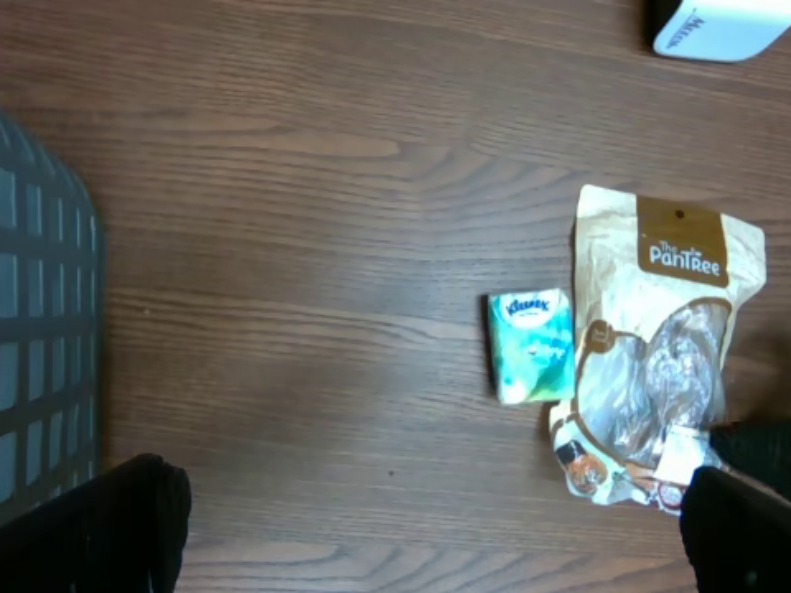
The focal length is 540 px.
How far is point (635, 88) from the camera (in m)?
0.409
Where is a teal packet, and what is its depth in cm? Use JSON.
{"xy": [531, 315], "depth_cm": 35.6}
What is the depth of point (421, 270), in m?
0.382
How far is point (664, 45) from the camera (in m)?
0.396
